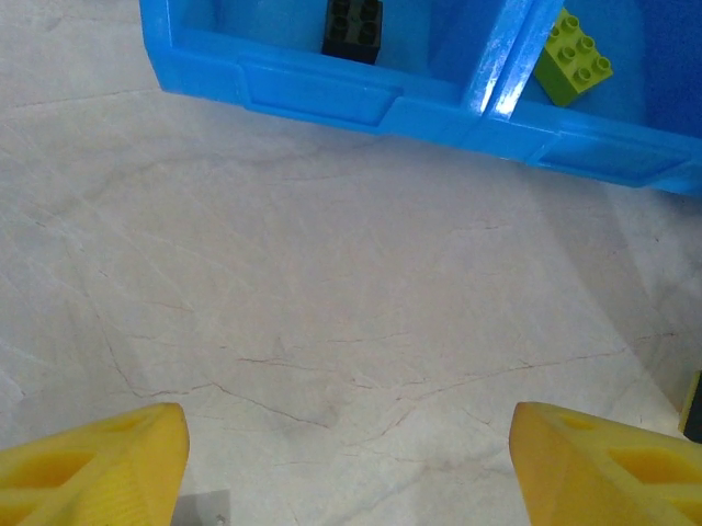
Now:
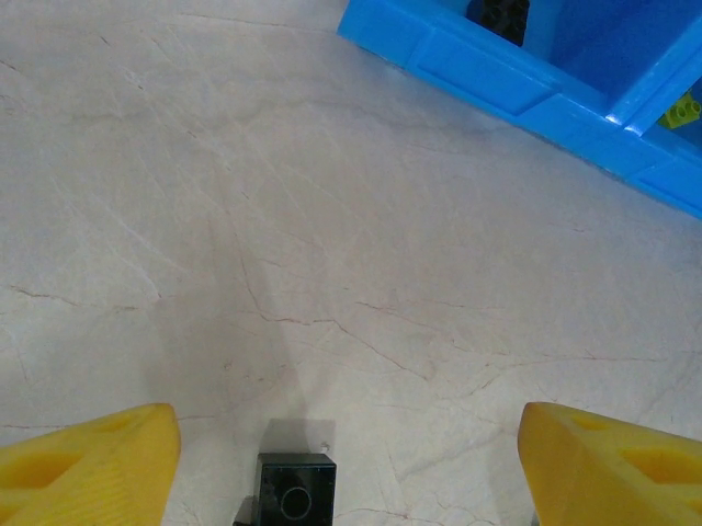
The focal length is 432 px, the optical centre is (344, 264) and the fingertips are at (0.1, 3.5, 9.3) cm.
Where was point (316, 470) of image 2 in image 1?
out of view
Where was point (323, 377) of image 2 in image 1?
[209, 446]
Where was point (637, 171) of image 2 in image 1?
[531, 153]
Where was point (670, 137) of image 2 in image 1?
[550, 112]
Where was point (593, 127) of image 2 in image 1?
[458, 120]
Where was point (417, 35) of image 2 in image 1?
[230, 75]
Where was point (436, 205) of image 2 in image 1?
[315, 238]
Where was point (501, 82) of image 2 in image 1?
[341, 98]
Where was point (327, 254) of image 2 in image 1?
[199, 316]
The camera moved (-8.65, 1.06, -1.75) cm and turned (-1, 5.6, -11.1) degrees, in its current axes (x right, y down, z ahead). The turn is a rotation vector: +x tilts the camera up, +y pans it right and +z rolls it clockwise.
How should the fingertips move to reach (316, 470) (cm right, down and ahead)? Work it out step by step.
Same point in image 1: out of view, so can't triangulate
Depth by eye ≈ 18.2 cm
Right of the camera = (x − centre x) × depth / focal length = (316 − 344) × 18.2 / 432 = -1.2 cm
Down from the camera = (y − centre y) × depth / focal length = (470 − 264) × 18.2 / 432 = 8.7 cm
From the fingertips = (right, down, depth) − fingertips = (-1.2, 8.7, 18.2) − (0.1, 3.5, 9.3) = (-1.3, 5.2, 8.9) cm
Would closing now pinch that exact spot? no
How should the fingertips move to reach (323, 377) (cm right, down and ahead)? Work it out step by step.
Same point in image 1: (209, 446)
Lens distortion: small
With the camera's turn undone = (209, 446) rotated by (1, -5.6, 11.1) degrees = (129, 410)
Disparity in x = 129 − 323 = -194 px
Pixels from centre = 129 − 344 = -215 px
Depth = (focal length × move right − pixels from centre × move ahead) / disparity = (432 × (-8.65) − (-215) × (-1.75)) / (-194) = (-3736.8 − 376.25) / (-194) = -4113.05 / (-194) = 21.2 cm
Right of the camera = (x − centre x) × depth / focal length = (323 − 344) × 21.2 / 432 = -1.0 cm
Down from the camera = (y − centre y) × depth / focal length = (377 − 264) × 21.2 / 432 = 5.5 cm
From the fingertips = (right, down, depth) − fingertips = (-1.0, 5.5, 21.2) − (0.1, 3.5, 9.3) = (-1.1, 2.0, 11.9) cm
Would closing now pinch that exact spot? no
